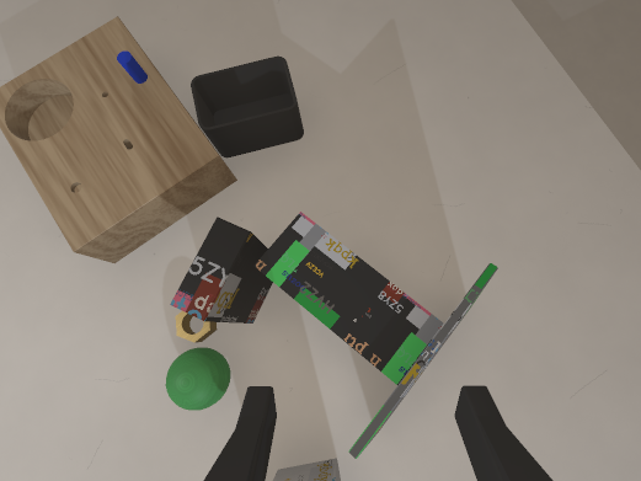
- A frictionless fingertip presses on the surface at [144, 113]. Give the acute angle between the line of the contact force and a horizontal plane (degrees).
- Approximately 90 deg
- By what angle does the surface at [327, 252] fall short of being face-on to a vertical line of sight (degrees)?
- Approximately 0 deg
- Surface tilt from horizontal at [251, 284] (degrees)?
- Approximately 90 deg
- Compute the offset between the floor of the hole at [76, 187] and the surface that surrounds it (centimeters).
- Approximately 0.4 centimetres
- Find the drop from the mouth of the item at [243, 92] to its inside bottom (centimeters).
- Approximately 4.0 centimetres
